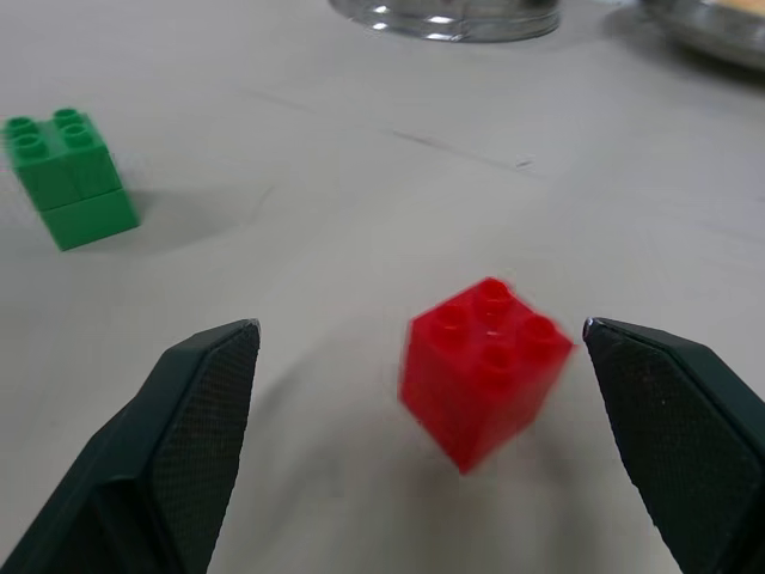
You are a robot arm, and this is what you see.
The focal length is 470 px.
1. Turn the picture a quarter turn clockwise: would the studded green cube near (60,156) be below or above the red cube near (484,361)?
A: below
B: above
B
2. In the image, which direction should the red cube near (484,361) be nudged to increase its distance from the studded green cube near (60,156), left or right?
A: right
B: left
A
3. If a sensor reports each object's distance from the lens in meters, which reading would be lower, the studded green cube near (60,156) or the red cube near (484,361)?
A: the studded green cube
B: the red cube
B
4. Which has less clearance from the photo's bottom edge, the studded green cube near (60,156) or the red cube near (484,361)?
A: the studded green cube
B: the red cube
B
